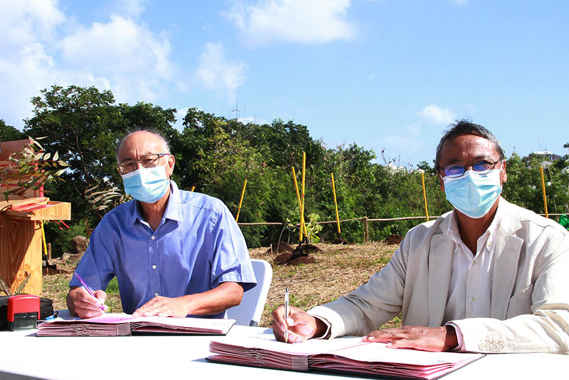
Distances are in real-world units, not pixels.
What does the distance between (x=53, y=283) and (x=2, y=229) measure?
6577mm

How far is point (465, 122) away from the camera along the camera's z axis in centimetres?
207

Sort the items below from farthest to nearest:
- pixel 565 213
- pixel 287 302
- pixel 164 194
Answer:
pixel 565 213 > pixel 164 194 > pixel 287 302

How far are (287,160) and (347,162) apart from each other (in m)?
2.42

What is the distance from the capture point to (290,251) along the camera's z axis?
11406 millimetres

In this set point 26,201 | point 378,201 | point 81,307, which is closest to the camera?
point 81,307

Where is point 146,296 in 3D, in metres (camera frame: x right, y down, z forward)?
(-0.62, 0.48, 2.65)

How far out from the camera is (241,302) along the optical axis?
260cm

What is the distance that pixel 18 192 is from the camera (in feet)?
10.1

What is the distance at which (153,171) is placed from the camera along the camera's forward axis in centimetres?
269

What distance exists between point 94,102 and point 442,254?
2214 centimetres

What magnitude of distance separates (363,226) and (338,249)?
423 centimetres

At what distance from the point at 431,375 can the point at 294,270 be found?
7.93 m

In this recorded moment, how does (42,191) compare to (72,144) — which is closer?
(42,191)

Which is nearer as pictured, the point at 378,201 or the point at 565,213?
the point at 565,213

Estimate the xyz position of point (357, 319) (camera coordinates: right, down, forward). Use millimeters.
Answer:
(254, 446, 1988)

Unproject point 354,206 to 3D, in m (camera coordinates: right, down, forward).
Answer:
(2.17, 0.50, 17.76)

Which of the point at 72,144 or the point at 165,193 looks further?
the point at 72,144

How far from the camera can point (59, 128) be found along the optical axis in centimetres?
2187

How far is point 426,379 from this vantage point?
1.16m

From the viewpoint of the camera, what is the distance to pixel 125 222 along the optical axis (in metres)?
2.73

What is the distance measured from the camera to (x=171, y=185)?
2.82 m

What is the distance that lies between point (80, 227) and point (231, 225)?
16.5 m
